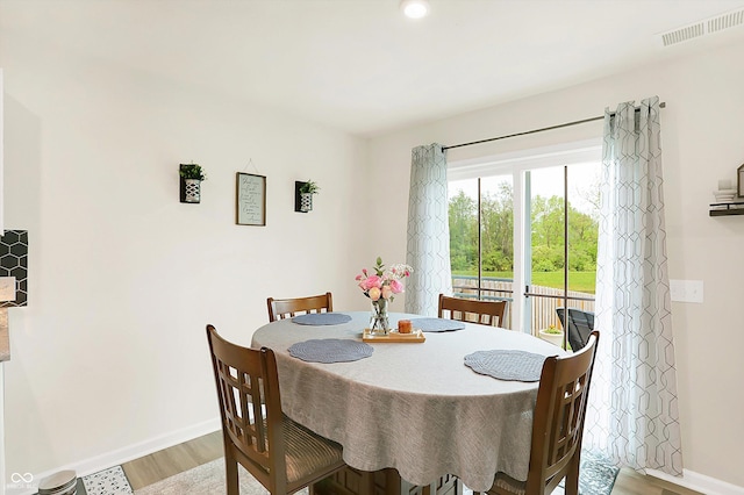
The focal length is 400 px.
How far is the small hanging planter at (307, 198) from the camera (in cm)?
352.5
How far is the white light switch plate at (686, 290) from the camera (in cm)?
232.6
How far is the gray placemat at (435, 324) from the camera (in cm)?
230.7
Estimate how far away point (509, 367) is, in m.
1.586
